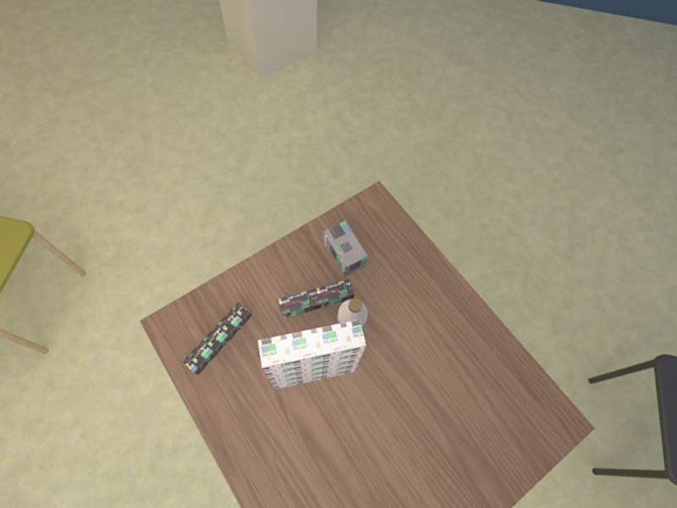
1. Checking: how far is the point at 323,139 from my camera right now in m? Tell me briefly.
Roughly 2.53 m.
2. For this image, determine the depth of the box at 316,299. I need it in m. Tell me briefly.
1.16 m from the camera.
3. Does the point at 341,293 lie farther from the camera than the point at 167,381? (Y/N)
N.
